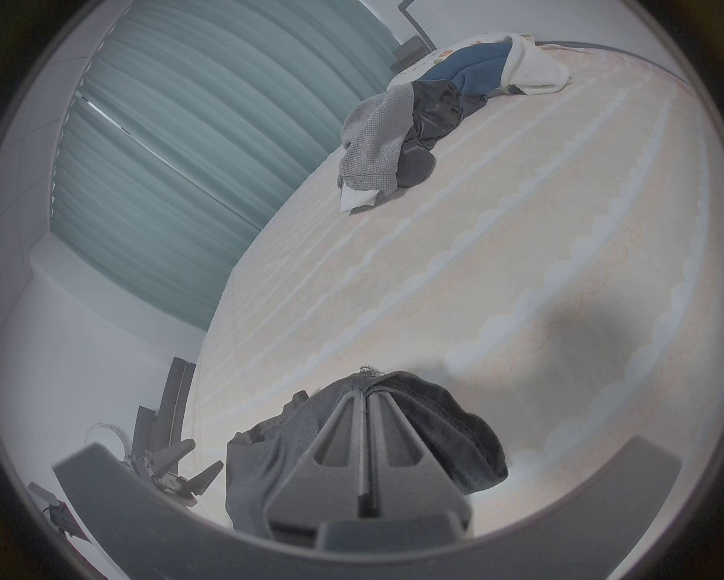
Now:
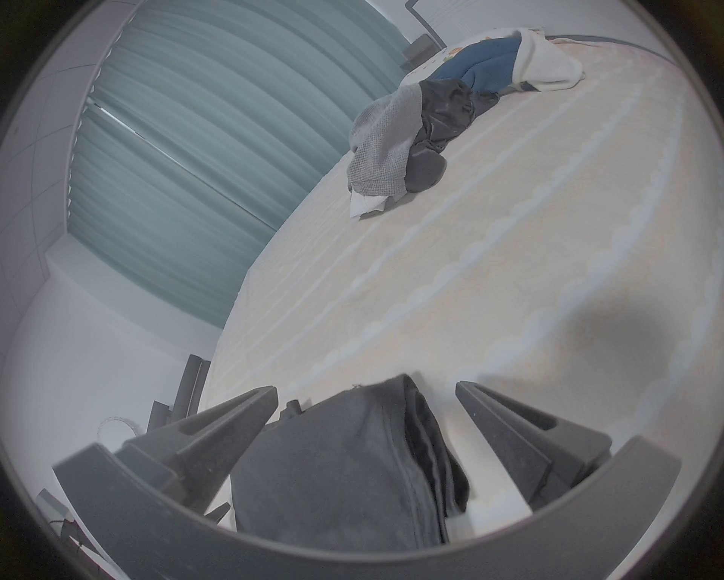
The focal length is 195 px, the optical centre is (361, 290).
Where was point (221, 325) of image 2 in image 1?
[205, 326]
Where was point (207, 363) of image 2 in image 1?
[192, 365]
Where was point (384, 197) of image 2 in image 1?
[375, 192]
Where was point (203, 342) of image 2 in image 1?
[187, 345]
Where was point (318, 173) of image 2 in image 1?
[305, 171]
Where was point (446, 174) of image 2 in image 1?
[435, 171]
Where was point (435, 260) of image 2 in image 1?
[427, 249]
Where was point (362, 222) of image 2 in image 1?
[352, 217]
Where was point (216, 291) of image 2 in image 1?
[200, 291]
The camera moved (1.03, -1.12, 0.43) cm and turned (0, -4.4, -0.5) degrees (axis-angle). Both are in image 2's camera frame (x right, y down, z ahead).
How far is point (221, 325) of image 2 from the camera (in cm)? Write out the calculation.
In image 1: (205, 326)
Lens distortion: too large to triangulate
Depth ~ 215.6 cm
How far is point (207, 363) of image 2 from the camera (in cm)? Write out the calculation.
In image 1: (192, 365)
Lens distortion: too large to triangulate
Depth ~ 182.4 cm
